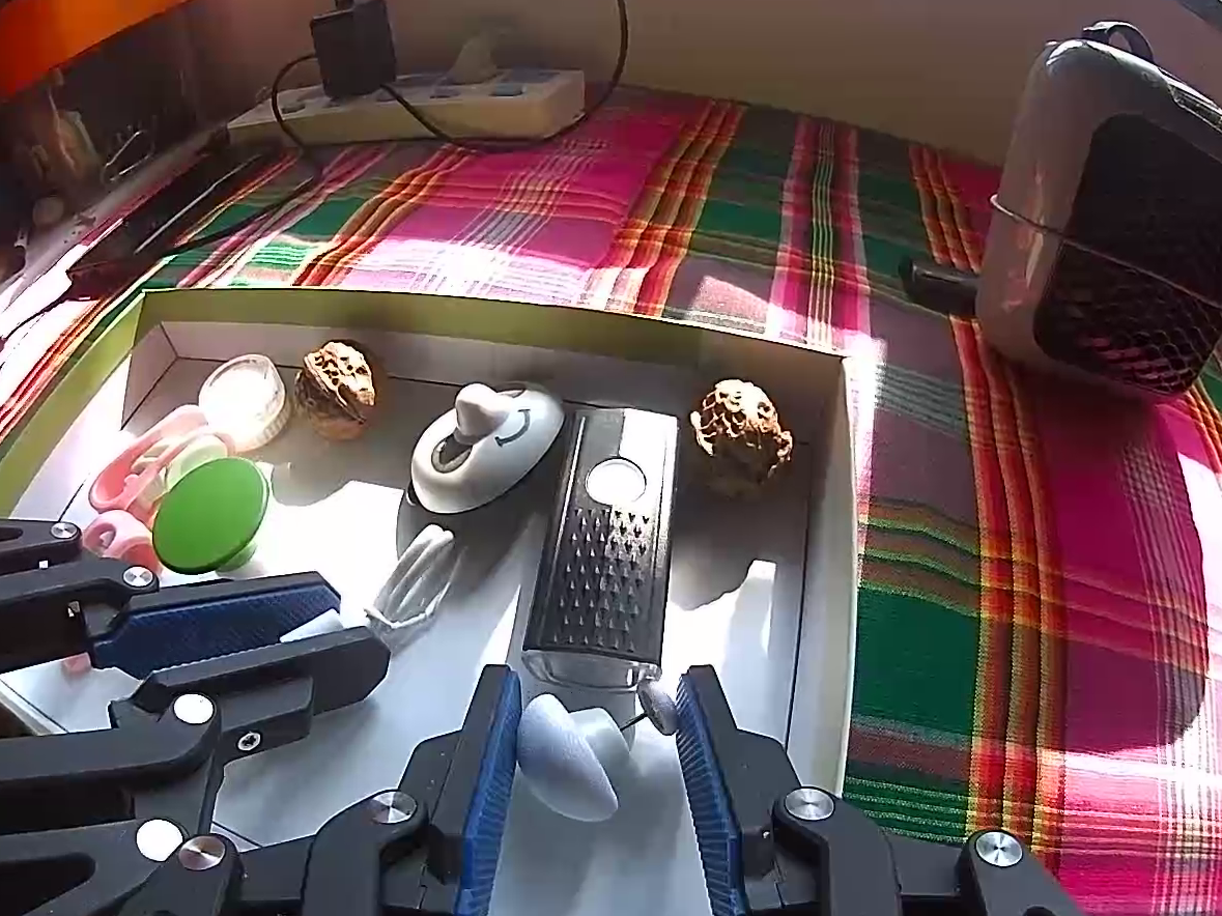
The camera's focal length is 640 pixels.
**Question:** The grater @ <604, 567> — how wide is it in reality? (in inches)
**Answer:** 1.0 in

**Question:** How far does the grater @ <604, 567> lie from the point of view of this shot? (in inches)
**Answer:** 5.1 in

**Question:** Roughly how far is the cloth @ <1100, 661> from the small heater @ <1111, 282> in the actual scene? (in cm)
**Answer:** 12.6 cm

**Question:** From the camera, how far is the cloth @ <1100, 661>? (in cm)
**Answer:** 13.5 cm

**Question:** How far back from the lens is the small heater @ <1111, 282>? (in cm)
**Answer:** 15.0 cm

